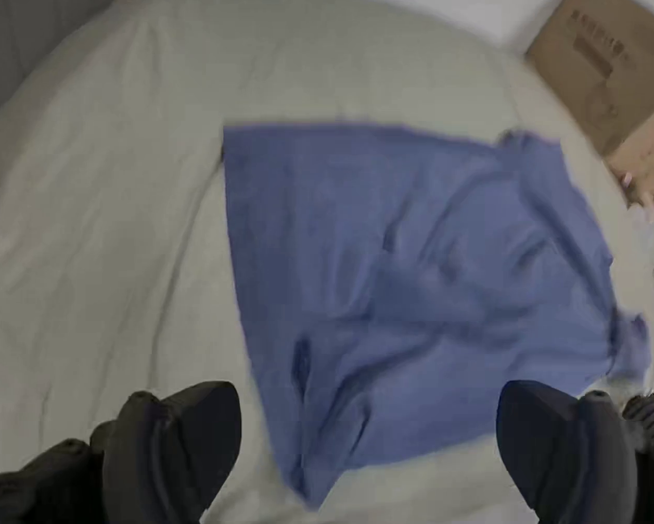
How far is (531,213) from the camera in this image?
13.74 inches

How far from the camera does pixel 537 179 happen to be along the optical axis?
380 millimetres

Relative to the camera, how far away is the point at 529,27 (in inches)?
27.59

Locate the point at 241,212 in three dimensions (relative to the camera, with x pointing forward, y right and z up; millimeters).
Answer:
(269, -81, 46)

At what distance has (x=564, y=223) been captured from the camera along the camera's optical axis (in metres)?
0.350

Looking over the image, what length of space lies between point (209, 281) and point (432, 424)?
0.742ft

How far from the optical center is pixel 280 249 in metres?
0.261

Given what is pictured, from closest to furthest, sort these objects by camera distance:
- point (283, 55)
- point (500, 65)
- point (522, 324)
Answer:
point (522, 324)
point (283, 55)
point (500, 65)

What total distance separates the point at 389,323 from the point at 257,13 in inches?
25.10

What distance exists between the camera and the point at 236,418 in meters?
0.093

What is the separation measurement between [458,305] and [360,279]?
0.343 feet

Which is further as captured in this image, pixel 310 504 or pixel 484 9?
pixel 484 9

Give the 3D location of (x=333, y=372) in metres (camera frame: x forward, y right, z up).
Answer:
(0.226, 0.003, -0.088)

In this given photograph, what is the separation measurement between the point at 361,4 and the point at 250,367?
0.856 metres

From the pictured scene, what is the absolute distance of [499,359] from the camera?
252mm

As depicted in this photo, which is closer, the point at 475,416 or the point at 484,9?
the point at 475,416

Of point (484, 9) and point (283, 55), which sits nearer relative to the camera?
point (283, 55)

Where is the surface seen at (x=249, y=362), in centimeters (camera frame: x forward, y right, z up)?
(22.1, -6.2, -7.8)

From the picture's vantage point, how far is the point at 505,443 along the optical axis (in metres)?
0.075

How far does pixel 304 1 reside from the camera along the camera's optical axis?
52.9 centimetres

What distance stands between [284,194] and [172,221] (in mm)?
111

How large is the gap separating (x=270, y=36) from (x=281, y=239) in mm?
408

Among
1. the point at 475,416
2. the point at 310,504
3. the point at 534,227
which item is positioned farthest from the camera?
the point at 534,227
